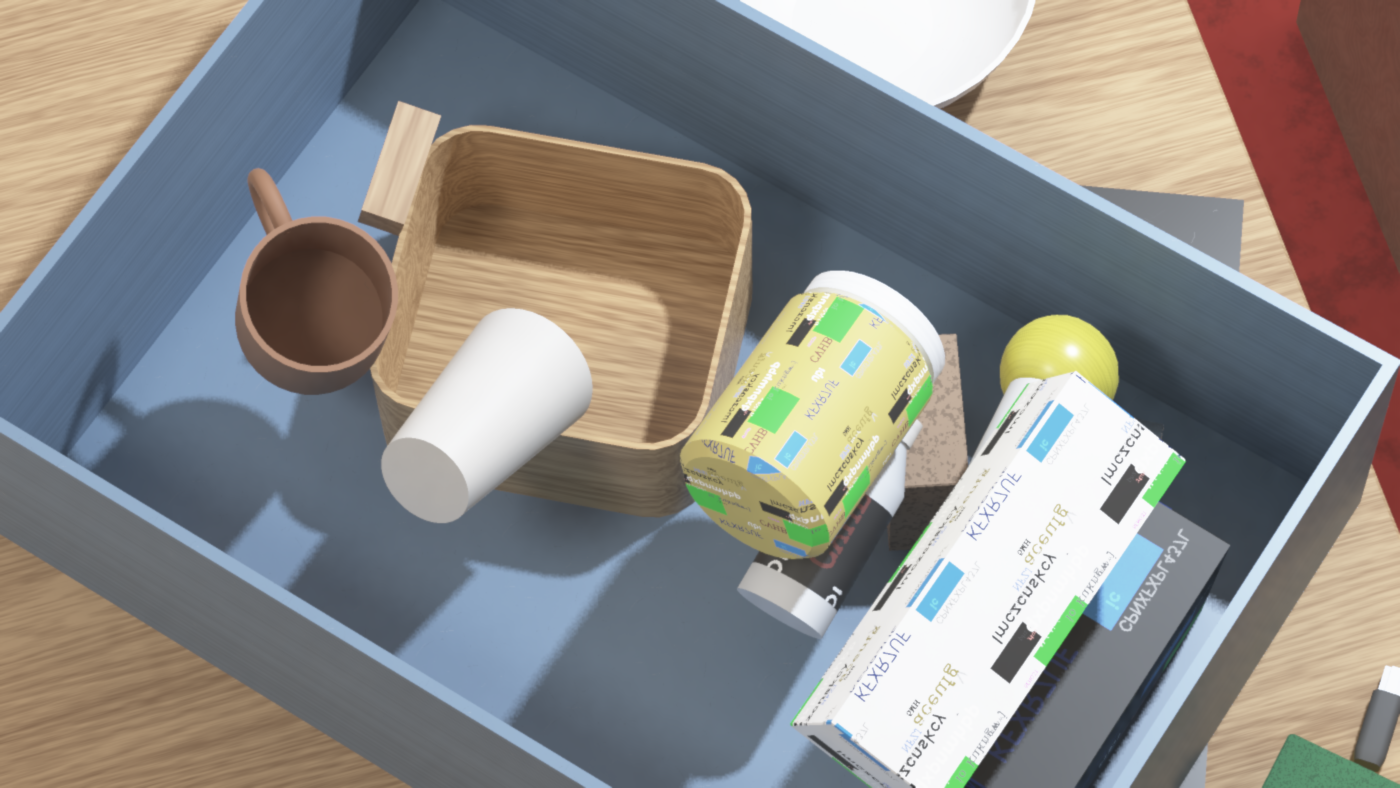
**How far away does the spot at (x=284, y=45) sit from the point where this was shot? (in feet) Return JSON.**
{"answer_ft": 7}

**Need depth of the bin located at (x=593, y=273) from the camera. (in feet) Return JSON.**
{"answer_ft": 8}

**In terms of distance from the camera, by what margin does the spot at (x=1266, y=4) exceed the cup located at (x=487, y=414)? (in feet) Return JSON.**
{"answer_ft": 4}

